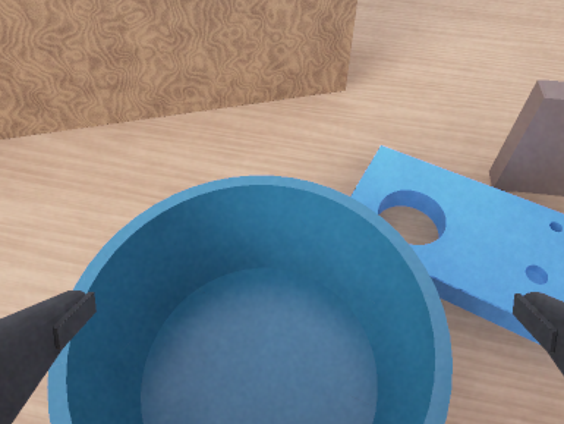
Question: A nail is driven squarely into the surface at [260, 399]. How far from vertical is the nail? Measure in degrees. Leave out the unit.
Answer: 0

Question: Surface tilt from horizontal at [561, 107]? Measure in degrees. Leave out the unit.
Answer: 90

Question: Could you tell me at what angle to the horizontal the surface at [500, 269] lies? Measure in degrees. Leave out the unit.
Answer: 0

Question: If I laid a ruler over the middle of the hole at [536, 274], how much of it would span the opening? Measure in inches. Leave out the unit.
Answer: 0.4

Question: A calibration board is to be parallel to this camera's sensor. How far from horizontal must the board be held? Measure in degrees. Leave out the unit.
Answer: 36

